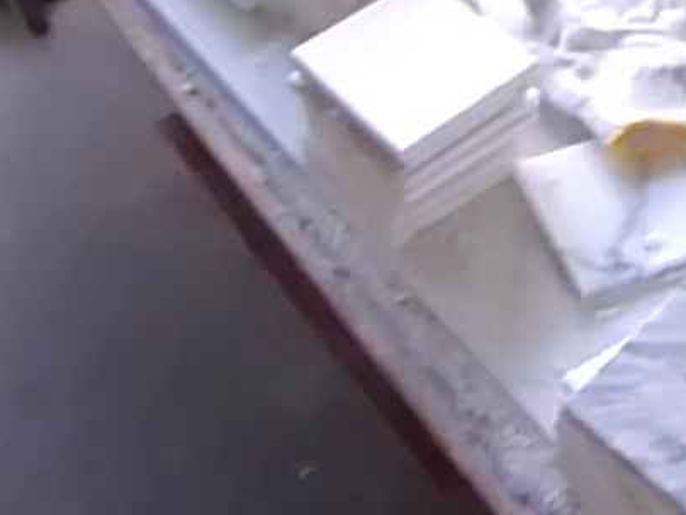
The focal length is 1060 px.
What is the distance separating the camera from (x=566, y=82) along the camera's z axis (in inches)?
27.10

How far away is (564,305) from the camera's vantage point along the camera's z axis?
60.8 centimetres

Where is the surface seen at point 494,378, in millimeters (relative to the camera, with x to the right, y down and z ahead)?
(87, 68, 599)

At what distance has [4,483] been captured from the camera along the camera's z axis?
1.655 metres

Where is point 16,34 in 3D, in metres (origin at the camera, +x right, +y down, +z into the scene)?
(-0.629, -0.433, 2.077)

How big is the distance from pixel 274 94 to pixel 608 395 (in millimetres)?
390

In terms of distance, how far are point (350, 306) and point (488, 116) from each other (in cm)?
14.4

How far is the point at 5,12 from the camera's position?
2056 millimetres

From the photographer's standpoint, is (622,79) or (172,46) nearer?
(622,79)

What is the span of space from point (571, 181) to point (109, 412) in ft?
3.815

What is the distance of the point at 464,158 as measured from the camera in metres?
0.607

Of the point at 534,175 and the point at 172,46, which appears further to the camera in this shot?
the point at 172,46

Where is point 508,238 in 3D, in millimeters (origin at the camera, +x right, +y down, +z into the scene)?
(100, -12, 633)

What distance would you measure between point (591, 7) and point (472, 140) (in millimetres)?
206

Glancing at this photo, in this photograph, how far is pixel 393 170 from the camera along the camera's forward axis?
1.936 feet

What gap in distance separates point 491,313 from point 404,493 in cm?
84.8

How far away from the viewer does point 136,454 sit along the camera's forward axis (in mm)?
1603

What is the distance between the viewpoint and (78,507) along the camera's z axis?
1585 mm

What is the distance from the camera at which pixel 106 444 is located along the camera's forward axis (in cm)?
162.8

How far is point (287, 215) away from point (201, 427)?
3.127 feet
